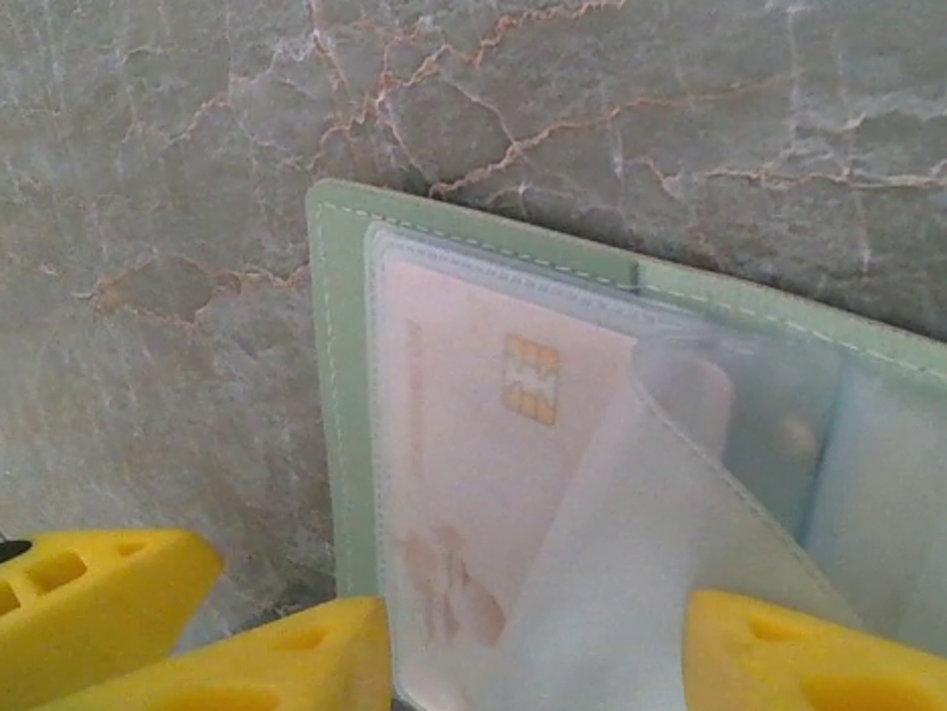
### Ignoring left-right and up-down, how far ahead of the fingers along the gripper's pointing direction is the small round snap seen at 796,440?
0.6 cm more.

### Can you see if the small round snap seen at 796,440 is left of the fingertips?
No.

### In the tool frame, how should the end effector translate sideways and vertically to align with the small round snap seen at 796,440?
You'd move 2.9 cm right and 2.3 cm up.

